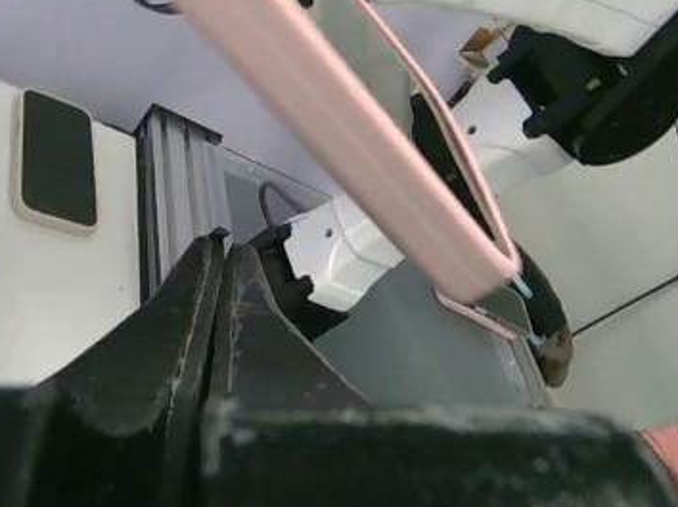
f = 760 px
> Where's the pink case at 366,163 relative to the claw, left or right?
Aligning the TCP with the pink case at 366,163 requires a shift to the right.
